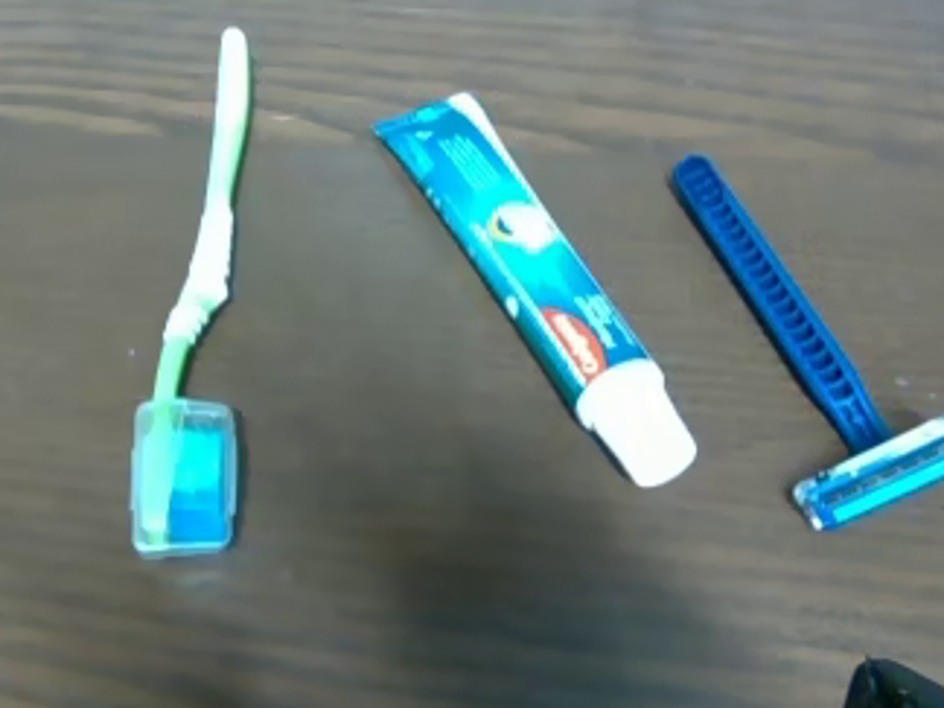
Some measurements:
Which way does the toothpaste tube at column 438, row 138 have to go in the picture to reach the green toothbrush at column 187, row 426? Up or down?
down
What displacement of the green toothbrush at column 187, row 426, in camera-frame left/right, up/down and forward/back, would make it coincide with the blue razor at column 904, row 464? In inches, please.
6.4 in to the right; 0.3 in down; 0.1 in back
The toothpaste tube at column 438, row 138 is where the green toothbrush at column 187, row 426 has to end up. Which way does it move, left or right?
right
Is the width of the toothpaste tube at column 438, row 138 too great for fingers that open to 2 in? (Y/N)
N
